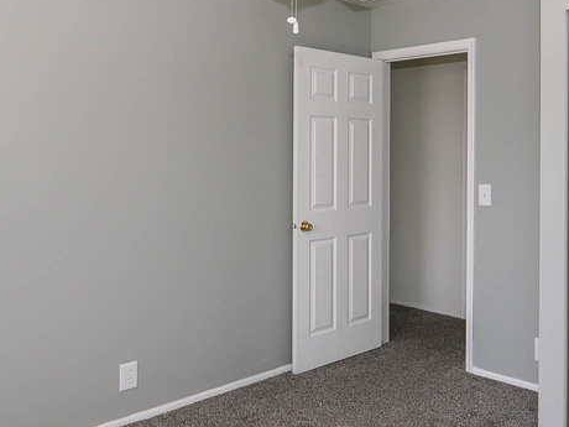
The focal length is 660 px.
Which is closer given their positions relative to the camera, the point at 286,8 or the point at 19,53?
the point at 19,53

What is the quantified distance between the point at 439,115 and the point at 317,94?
185 centimetres

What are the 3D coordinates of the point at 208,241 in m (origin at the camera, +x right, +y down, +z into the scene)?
(-0.40, 0.15, 3.87)

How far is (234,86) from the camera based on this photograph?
3.90m

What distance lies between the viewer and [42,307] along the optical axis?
3327 millimetres

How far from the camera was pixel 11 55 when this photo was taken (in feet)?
10.3

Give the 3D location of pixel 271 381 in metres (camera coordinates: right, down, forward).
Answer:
(-0.05, 0.98, 4.12)

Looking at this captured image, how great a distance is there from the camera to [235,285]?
4.01 metres

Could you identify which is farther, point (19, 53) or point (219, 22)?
point (219, 22)

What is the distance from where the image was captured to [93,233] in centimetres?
344

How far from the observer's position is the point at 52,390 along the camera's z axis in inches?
134

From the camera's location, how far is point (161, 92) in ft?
11.8

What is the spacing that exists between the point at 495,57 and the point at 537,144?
1.98ft

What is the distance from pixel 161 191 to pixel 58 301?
2.30ft

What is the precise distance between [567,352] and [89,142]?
241 centimetres

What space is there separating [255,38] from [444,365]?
2.37 meters

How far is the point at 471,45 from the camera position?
3932 mm

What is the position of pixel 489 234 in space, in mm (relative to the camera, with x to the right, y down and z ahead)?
(1266, 137, 3983)

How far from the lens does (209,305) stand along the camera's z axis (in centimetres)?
391

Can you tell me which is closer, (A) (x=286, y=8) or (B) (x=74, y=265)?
(B) (x=74, y=265)

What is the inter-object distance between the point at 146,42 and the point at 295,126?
1.01 meters
